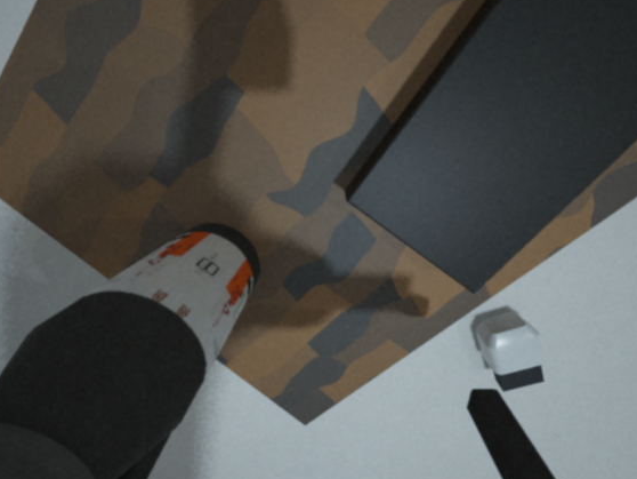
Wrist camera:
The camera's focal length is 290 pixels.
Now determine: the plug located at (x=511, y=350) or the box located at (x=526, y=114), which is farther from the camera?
The plug
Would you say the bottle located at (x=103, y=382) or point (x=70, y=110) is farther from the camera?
Point (x=70, y=110)
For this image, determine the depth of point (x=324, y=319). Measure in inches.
Approx. 6.3 inches
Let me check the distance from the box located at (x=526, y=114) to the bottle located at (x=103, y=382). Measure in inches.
Approx. 5.6 inches
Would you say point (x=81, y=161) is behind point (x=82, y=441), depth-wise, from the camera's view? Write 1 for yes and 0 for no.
1
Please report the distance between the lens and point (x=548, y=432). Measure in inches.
Approx. 7.1 inches
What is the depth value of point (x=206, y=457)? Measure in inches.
Approx. 8.0 inches
